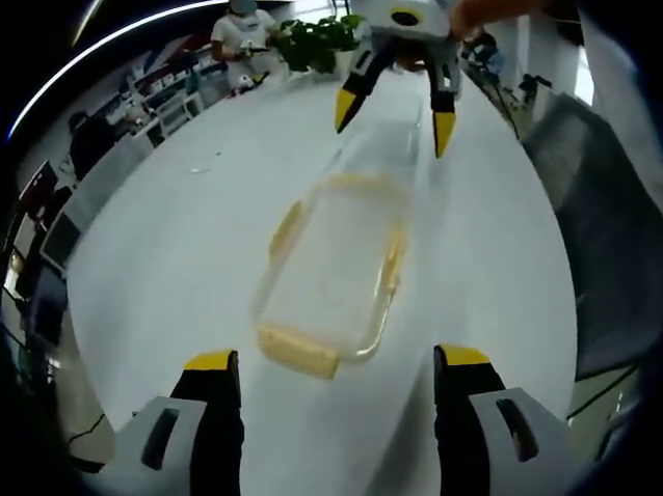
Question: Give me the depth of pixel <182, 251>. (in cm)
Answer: 23.4 cm

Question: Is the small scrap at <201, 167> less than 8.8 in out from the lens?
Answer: No

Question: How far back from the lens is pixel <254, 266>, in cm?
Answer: 20.4 cm

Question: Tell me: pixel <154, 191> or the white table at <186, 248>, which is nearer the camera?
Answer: The white table at <186, 248>

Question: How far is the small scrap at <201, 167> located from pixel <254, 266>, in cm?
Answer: 29.8 cm

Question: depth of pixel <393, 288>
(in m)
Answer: 0.169 m

